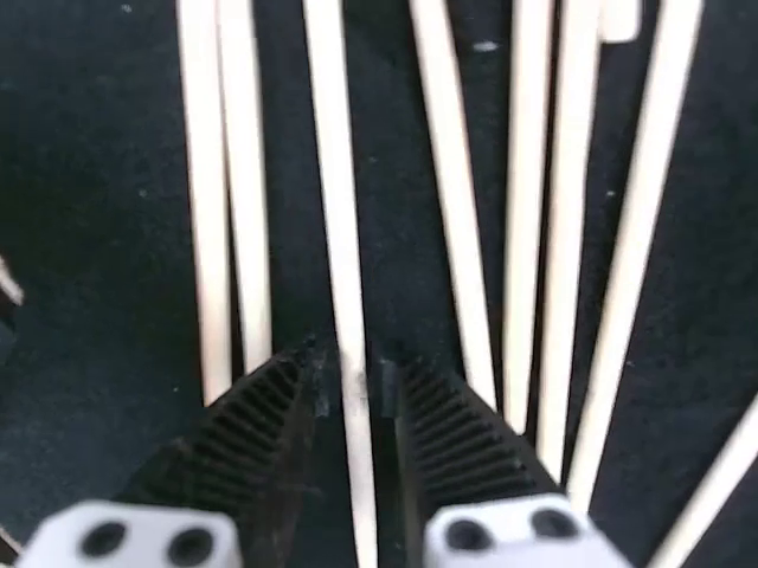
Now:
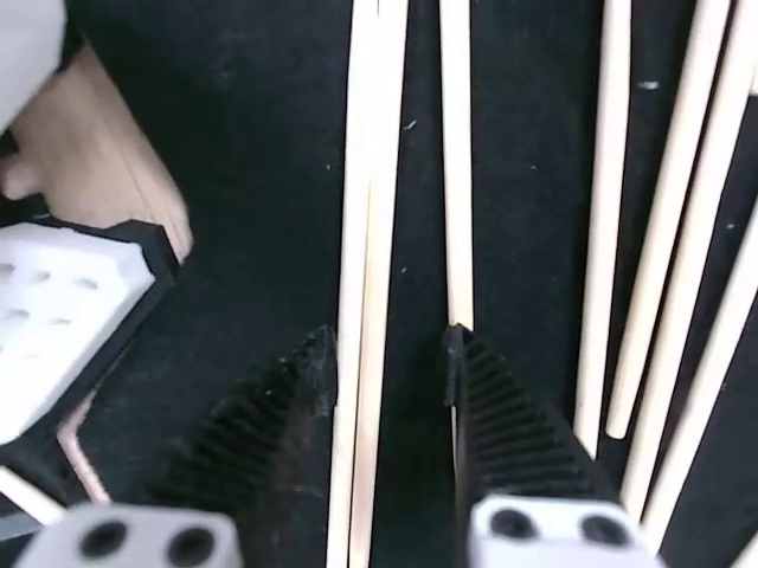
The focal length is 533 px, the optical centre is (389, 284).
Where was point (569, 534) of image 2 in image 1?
on the gripper
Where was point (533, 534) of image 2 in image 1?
on the gripper
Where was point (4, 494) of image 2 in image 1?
out of view
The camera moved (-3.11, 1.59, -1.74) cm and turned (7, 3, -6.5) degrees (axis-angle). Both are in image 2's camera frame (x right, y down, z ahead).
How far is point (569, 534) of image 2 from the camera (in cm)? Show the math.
In image 1: it moves with the camera, so can't triangulate
Estimated depth: about 7.5 cm
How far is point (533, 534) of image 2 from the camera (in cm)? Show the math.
In image 1: it moves with the camera, so can't triangulate
Estimated depth: about 7.6 cm
